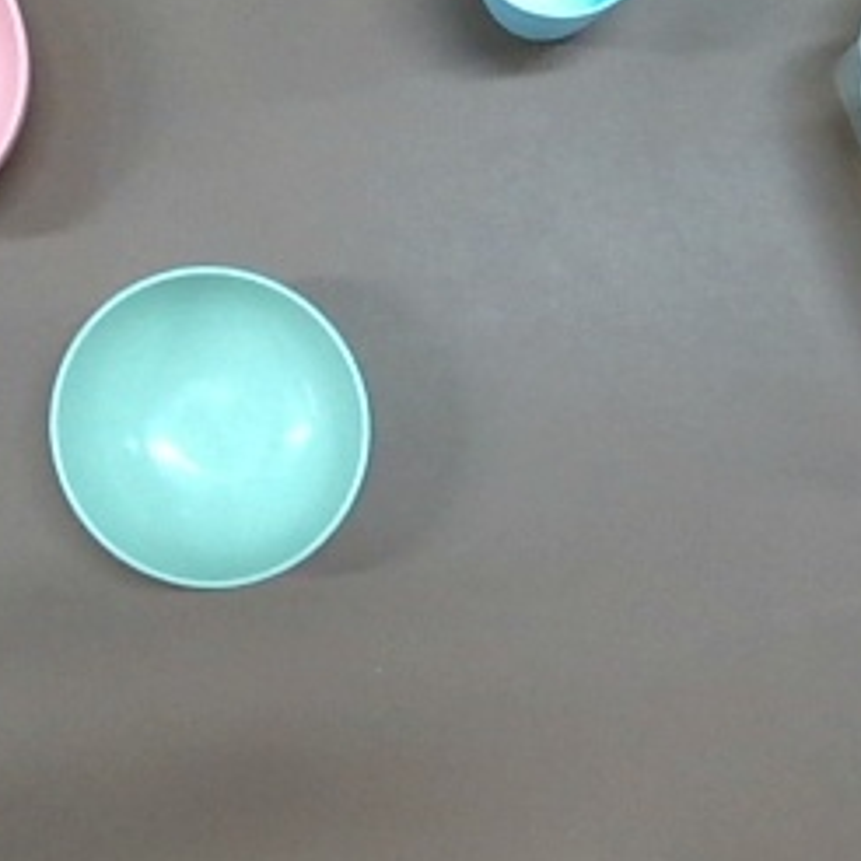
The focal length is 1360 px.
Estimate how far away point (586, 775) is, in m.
0.646
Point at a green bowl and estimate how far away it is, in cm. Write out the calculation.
Pixel: (211, 418)
Endpoints: (50, 427), (369, 427)
Size in the image = 369 − 50 = 319 px
Real size ≈ 13.9 cm
Depth = focal length × real size ÷ size in the image = 1360 × 13.9 ÷ 319 = 59.3 cm
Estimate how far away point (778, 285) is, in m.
0.613
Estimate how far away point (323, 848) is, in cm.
65.3
